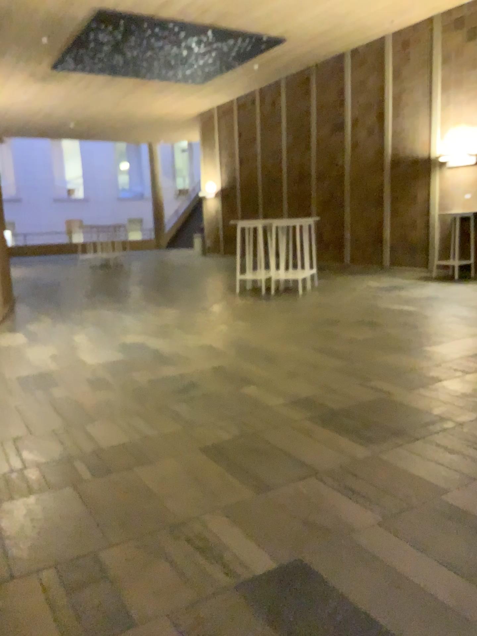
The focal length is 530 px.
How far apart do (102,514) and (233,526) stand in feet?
1.87

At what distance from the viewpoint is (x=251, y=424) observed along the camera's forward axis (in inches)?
125

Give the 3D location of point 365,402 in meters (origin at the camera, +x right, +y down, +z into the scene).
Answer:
(0.82, 0.59, 3.44)

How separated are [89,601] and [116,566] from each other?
18 centimetres

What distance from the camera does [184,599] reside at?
68.0 inches

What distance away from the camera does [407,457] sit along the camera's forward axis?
267 centimetres

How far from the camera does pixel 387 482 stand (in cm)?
243

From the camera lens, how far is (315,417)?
127 inches

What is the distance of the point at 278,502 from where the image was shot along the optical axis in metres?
2.29

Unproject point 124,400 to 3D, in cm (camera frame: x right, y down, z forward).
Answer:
(-79, 62, 370)

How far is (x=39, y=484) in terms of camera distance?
2.52 m

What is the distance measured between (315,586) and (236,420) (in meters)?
1.56

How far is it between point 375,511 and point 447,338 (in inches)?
119

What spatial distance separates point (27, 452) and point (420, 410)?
229 centimetres

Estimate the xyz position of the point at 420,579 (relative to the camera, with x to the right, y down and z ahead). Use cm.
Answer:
(60, 88, 176)

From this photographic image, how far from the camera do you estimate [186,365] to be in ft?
14.8

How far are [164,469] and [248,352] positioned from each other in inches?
87.8

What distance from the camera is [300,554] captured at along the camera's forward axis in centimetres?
192
